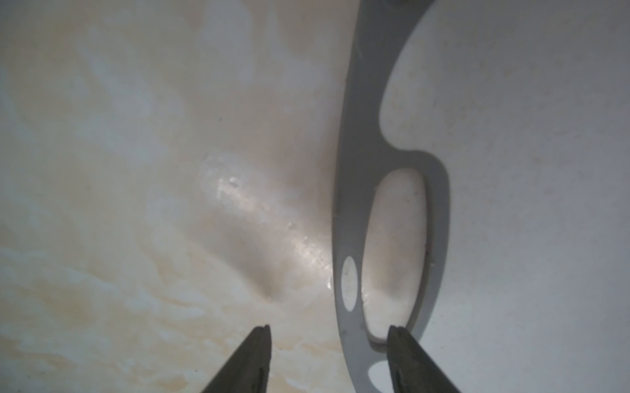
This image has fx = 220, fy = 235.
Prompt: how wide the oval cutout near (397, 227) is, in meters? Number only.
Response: 0.025

